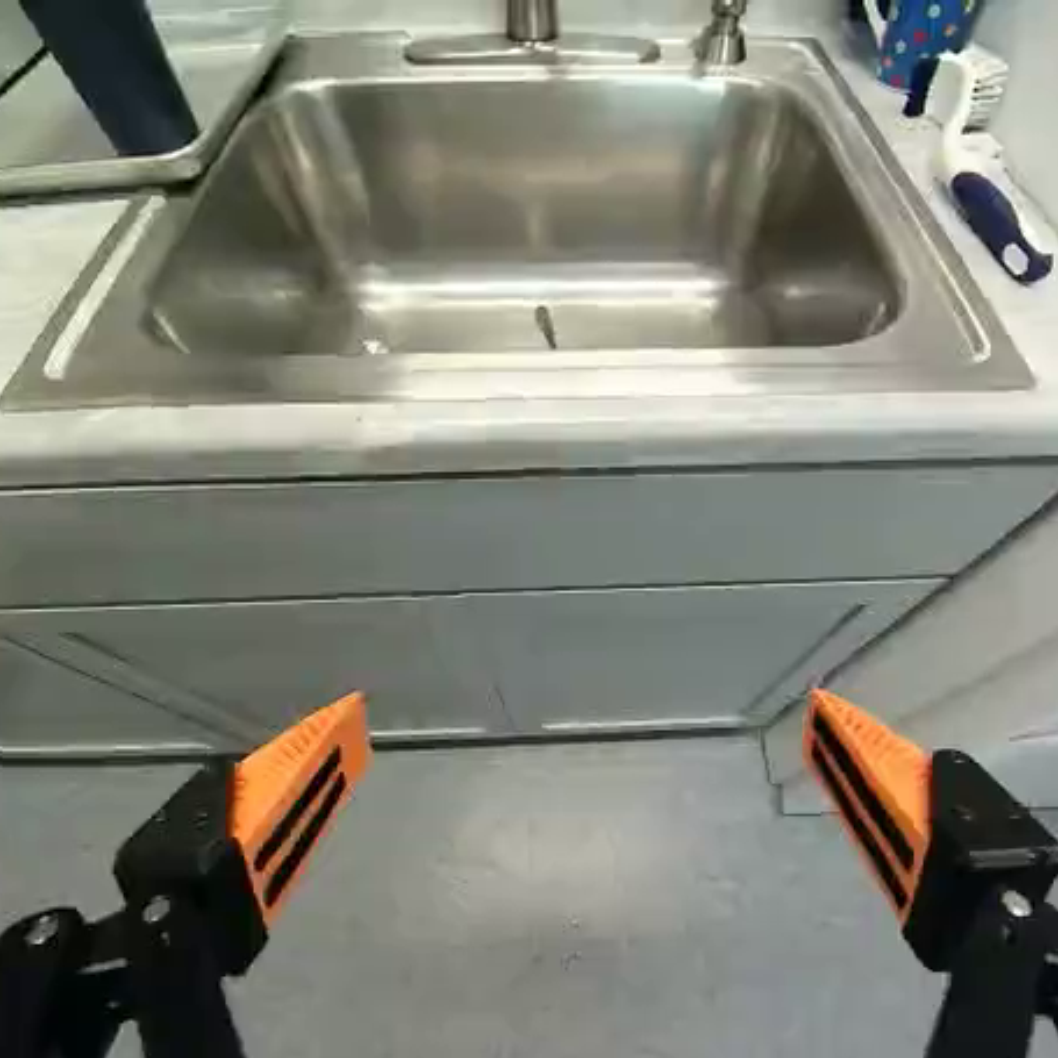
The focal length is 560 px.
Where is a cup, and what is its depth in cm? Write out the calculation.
Pixel: (112, 73)
Endpoints: (75, 90), (160, 42)
Size in pixels = sqrt((160 - 75)^2 + (90 - 42)^2) = 98 px
Real size: about 7.4 cm
Distance = focal length * real size / size in pixels = 560 * 7.4 / 98 = 42.3 cm
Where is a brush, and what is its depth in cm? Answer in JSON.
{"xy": [994, 196], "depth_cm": 39.5}
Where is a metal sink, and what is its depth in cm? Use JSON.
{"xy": [561, 210], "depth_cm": 63.5}
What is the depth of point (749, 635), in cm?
61.4
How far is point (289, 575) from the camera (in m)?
0.44
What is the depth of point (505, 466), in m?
0.34
